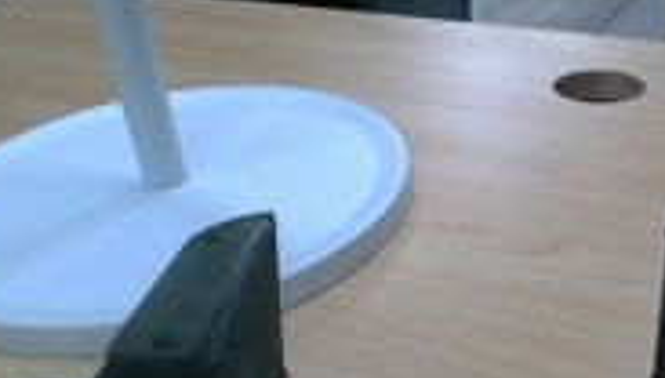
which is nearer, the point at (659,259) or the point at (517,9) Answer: The point at (659,259)
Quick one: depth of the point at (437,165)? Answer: Around 14.2 inches
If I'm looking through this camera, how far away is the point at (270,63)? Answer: Around 20.1 inches
